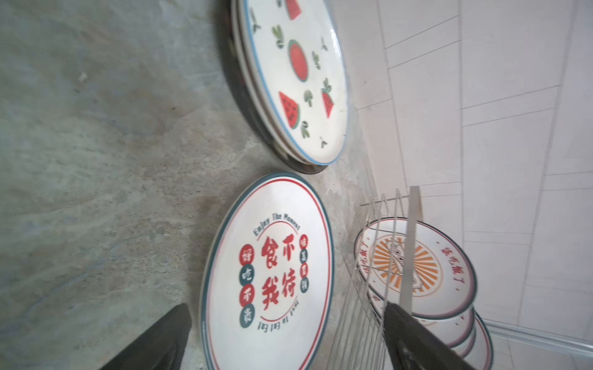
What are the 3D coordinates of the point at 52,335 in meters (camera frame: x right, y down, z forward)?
(-0.109, 0.060, 0.096)

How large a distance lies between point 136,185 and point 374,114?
536mm

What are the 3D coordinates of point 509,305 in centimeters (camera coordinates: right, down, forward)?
(71.3, 32.2, 65.7)

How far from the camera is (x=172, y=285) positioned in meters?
0.139

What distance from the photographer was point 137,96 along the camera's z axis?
129 mm

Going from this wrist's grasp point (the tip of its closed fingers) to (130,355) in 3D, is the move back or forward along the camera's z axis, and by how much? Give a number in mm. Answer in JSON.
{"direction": "back", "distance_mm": 32}

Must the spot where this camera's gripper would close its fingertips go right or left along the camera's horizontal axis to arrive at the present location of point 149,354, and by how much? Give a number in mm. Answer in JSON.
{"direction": "left", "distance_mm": 42}

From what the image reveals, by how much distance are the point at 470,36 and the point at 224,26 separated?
0.451 meters

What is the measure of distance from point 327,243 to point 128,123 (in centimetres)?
24.0

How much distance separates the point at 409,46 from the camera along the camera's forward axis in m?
0.418

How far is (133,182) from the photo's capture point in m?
0.125

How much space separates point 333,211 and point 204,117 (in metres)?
0.251

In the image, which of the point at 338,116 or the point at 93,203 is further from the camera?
the point at 338,116

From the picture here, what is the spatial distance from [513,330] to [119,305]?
1.086 metres

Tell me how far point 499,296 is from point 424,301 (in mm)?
605

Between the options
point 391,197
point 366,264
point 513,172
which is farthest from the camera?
point 391,197

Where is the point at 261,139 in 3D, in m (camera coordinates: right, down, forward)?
(-0.027, -0.056, 0.215)

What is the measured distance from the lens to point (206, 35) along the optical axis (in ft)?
0.557

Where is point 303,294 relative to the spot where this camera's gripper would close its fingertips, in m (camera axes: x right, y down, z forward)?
(0.022, 0.060, 0.158)

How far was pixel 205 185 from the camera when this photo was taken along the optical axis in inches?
6.38

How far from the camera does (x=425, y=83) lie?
0.440 m

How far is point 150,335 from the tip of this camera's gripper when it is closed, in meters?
0.052

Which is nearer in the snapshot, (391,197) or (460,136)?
(460,136)

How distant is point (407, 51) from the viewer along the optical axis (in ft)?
1.391

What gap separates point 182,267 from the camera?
0.475 feet

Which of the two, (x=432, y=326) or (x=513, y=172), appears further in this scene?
(x=513, y=172)

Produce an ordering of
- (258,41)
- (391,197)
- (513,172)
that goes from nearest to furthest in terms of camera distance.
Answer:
1. (258,41)
2. (513,172)
3. (391,197)
